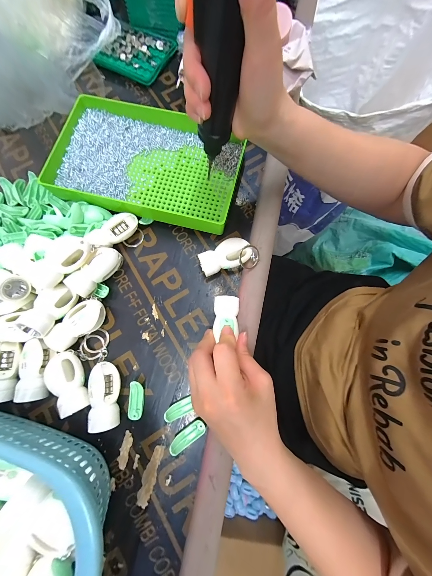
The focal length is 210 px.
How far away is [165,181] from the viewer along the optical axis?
0.292 meters

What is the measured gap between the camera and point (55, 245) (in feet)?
0.784

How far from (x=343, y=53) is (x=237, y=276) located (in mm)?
612

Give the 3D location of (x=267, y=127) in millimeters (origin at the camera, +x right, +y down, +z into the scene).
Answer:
(47, -147, 192)

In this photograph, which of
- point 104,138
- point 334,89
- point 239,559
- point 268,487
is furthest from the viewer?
point 239,559

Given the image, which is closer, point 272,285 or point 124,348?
point 124,348

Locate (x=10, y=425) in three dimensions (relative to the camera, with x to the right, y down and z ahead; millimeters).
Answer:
(-199, 133, 203)

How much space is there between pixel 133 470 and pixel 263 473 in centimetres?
14.2

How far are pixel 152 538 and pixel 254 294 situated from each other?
27.7cm

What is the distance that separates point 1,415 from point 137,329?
15.5 cm

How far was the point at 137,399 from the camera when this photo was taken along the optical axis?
24.0 cm

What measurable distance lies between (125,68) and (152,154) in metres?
0.179

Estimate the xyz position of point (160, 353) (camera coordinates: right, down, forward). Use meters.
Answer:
(-0.068, 0.080, 0.255)

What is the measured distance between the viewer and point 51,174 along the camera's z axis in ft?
0.925

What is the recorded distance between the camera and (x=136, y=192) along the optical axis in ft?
0.948

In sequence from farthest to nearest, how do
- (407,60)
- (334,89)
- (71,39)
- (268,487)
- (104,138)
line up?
(334,89) → (407,60) → (71,39) → (104,138) → (268,487)

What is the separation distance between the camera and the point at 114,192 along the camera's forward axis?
283mm

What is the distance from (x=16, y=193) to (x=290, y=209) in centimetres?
60.8

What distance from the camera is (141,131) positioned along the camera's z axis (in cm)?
30.1

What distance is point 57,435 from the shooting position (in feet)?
0.707

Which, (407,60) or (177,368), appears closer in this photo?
(177,368)

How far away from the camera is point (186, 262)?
11.03 inches

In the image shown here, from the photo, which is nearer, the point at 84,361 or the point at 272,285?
the point at 84,361
